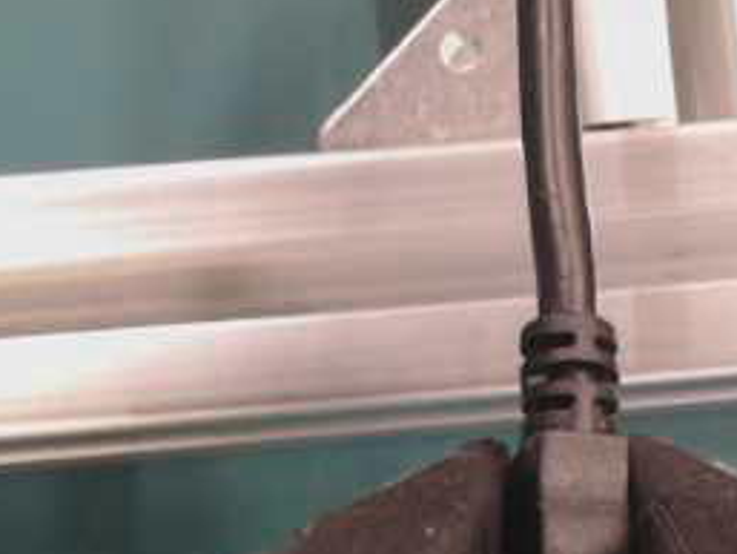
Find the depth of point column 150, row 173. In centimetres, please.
20.8 cm

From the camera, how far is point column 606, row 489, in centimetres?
14.5 cm

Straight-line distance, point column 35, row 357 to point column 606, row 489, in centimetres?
8.1 cm

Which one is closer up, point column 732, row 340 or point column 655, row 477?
point column 655, row 477

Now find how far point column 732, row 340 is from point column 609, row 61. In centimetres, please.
3.6 cm

